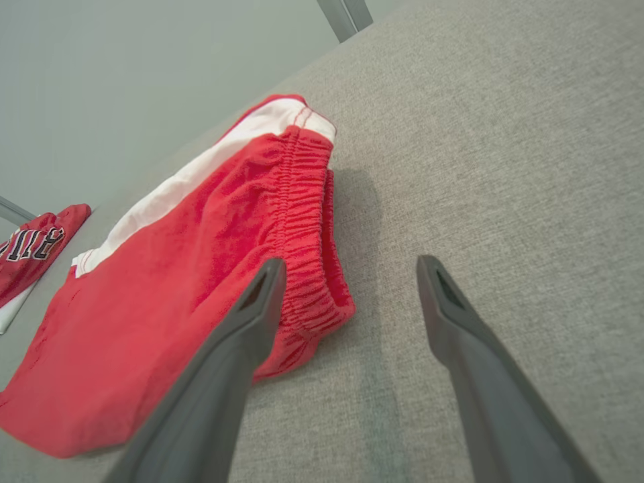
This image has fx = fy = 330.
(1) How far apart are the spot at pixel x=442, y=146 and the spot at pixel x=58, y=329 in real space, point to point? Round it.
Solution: 32 centimetres
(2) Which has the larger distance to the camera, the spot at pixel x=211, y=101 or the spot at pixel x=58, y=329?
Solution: the spot at pixel x=211, y=101
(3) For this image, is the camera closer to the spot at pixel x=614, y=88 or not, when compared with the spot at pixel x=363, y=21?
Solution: yes
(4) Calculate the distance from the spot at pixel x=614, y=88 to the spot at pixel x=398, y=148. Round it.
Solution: 10 centimetres
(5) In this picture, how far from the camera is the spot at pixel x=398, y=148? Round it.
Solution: 18 centimetres
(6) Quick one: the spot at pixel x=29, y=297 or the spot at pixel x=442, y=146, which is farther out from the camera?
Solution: the spot at pixel x=29, y=297
